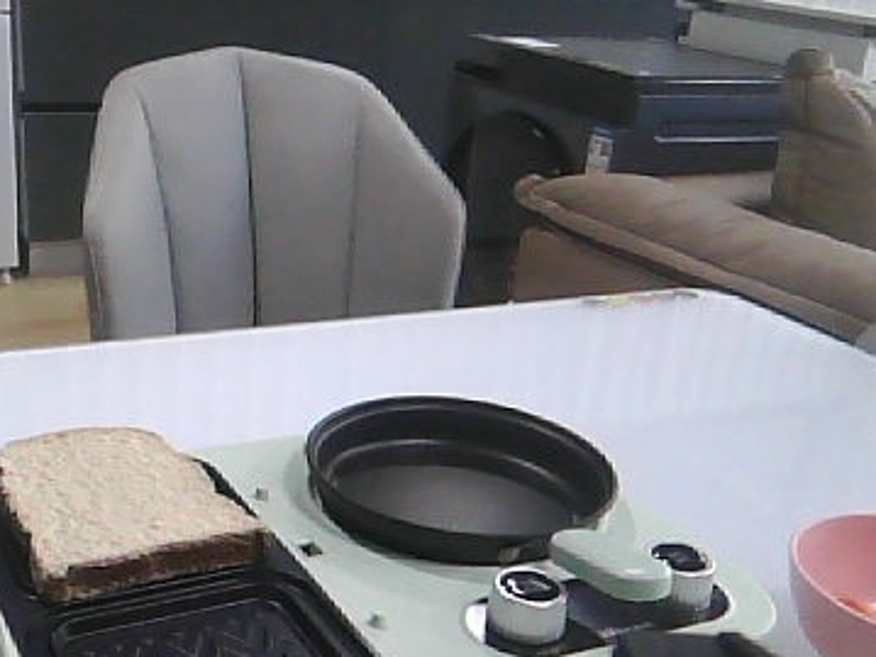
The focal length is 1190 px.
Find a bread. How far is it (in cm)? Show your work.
Location: (111, 509)
Edge pixels: (16, 526), (214, 483)
Span in the image = √((214 - 16)² + (526 - 483)²) = 203 px
True span ≈ 9.9 cm
Depth = focal length · true span / span in the image = 1190 · 9.9 / 203 = 58.0 cm
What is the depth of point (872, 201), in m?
1.866
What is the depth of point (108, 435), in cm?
64.4
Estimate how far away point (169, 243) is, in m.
1.450
